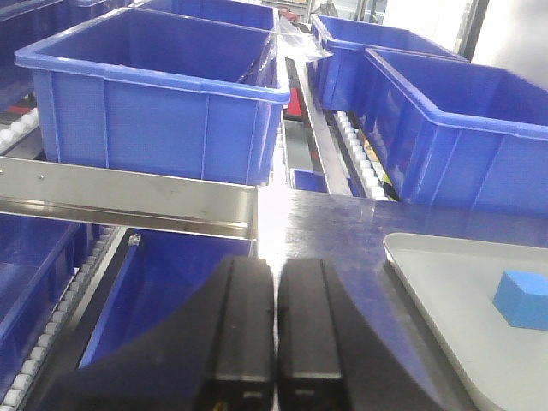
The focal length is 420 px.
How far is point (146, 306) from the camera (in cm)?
111.6
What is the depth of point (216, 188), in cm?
61.6
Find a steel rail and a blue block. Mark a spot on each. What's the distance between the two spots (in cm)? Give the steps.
Steel rail: at (129, 200), depth ≈ 62.9 cm
Blue block: at (521, 299), depth ≈ 35.3 cm
Difference in the image plane ≈ 41.7 cm
Depth difference = 62.9 - 35.3 = 27.6 cm
Distance = √(difference in the image plane² + depth difference²) = √(41.7² + 27.6²) = 50.0 cm
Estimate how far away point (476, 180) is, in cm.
62.3
